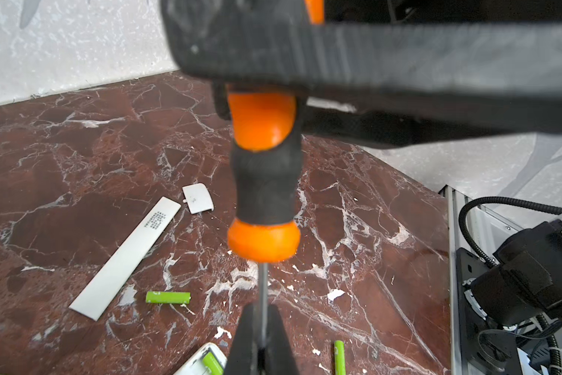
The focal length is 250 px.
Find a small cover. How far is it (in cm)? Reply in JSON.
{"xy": [197, 197], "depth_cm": 36.6}
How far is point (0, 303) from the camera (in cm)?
22.5
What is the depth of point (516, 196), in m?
0.562
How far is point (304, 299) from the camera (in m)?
0.308
